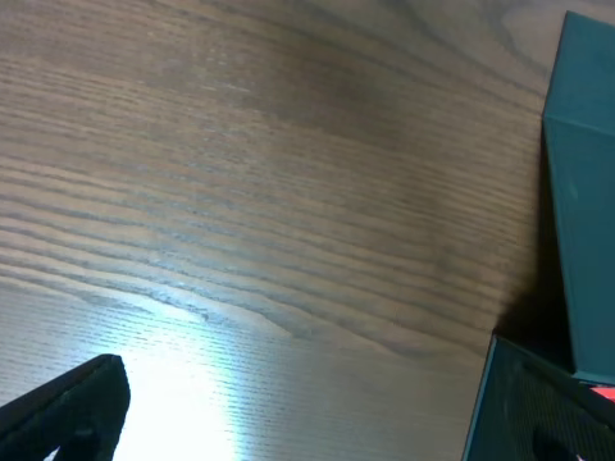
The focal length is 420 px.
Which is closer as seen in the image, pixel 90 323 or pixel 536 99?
pixel 90 323

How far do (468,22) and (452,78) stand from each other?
4.1 centimetres

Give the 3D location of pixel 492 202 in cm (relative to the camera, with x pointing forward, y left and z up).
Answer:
(30.0, -13.5, 2.0)

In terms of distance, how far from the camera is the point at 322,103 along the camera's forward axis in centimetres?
27.9

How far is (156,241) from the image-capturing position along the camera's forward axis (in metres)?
0.272

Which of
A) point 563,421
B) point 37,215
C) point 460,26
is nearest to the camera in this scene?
point 563,421

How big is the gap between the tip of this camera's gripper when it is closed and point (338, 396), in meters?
0.218

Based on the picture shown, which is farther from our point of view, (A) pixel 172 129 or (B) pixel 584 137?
(B) pixel 584 137

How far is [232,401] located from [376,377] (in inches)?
4.02

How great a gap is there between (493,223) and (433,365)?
0.113m

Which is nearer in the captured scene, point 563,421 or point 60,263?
point 563,421

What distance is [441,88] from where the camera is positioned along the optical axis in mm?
289

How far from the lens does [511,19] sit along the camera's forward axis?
292 mm

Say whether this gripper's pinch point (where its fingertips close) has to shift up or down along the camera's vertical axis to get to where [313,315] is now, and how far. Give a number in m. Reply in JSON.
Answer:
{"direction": "down", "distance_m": 0.025}

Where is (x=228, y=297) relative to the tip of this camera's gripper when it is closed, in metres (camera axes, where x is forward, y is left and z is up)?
(0.185, 0.054, -0.011)

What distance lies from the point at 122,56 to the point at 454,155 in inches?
9.03

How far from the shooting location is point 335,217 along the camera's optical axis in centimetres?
28.6

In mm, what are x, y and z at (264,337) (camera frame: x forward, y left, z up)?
(285, 29, -73)

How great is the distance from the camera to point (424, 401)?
30.4 cm

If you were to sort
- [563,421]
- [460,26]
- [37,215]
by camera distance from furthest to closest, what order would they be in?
[460,26]
[37,215]
[563,421]

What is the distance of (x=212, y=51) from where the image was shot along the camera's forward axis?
10.54 inches

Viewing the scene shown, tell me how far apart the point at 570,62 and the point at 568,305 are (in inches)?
7.21

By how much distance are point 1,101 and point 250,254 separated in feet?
0.581

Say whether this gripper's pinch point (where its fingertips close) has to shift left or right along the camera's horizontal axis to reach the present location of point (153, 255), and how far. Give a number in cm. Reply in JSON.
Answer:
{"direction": "left", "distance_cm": 10.1}

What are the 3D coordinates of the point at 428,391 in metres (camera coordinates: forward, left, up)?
(0.304, -0.089, -0.118)

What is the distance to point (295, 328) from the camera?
0.288m

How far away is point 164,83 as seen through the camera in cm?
26.5
